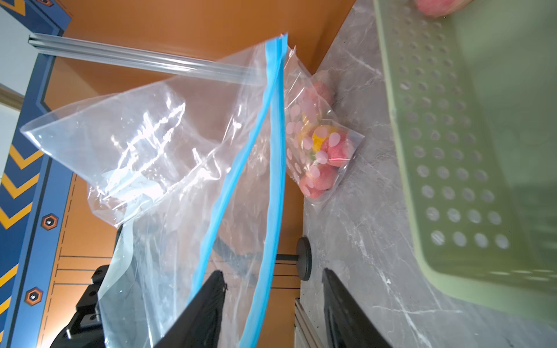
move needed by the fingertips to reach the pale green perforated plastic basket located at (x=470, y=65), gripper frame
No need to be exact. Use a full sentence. The displacement from the fingertips to the pale green perforated plastic basket located at (x=470, y=65) in the end-effector frame is 18 cm to the right, 9 cm up and 14 cm forward.
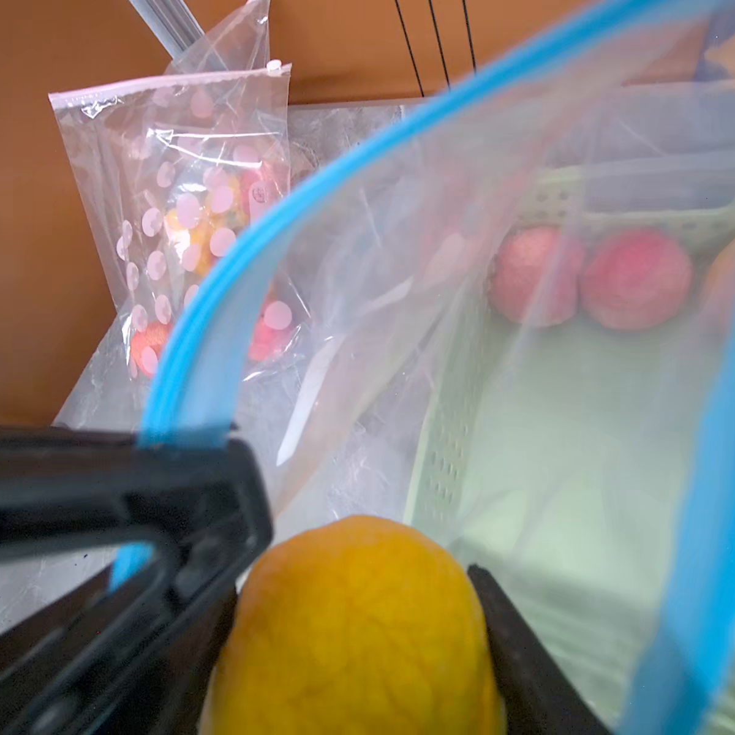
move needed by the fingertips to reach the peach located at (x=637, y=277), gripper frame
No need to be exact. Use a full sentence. The displacement from the fingertips to the peach located at (x=637, y=277) in the end-effector frame is 17 cm to the right, 2 cm up and 19 cm forward.
